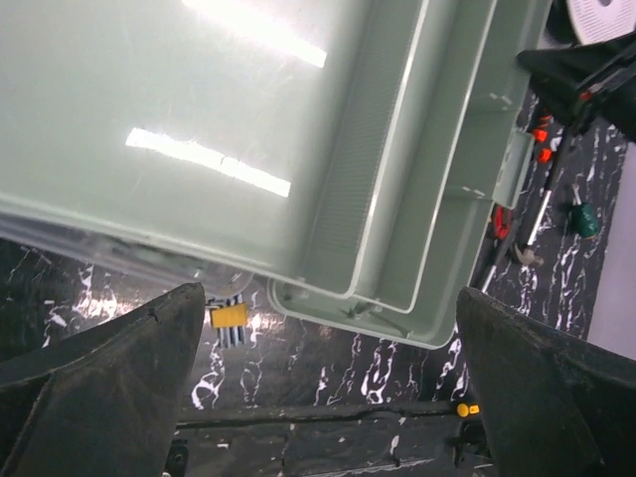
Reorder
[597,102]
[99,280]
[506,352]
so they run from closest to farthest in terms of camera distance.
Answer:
[506,352]
[99,280]
[597,102]

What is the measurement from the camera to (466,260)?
0.420 meters

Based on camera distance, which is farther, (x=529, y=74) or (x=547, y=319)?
(x=547, y=319)

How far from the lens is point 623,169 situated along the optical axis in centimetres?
80.3

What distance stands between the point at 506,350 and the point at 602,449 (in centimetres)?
3.9

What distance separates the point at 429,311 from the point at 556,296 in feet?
1.389

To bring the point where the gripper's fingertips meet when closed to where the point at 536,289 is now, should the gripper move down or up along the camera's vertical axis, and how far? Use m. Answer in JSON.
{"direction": "down", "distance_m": 0.065}

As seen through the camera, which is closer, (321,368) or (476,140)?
(476,140)

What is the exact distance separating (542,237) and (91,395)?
0.727 metres

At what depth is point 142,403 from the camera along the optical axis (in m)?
0.104

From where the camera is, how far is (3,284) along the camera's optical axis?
12.94 inches

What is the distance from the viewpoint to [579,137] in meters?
0.709

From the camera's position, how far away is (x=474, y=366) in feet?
0.416

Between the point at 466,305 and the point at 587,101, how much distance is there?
14.54 inches

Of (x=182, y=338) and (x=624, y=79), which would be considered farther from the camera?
(x=624, y=79)

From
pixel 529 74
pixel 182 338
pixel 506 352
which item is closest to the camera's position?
pixel 506 352

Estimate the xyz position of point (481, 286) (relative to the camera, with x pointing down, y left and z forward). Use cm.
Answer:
(7.0, -23.8, 61.3)

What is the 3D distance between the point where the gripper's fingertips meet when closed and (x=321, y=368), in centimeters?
36.0

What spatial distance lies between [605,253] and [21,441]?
95.2 cm

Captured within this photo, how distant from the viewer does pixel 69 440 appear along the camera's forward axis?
0.076 meters

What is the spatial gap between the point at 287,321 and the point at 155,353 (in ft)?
1.153

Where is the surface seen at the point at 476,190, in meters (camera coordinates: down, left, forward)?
(-0.049, -0.160, 0.427)

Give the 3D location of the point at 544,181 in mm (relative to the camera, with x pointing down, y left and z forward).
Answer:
(-91, -361, 669)

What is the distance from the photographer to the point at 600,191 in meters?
0.763

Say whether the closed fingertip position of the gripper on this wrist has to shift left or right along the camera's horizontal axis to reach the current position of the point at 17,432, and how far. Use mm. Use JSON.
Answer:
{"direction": "left", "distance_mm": 48}

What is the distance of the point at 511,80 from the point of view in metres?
0.432

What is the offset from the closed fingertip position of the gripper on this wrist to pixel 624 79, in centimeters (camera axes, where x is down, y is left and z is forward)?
(-16.2, -27.3, 22.5)
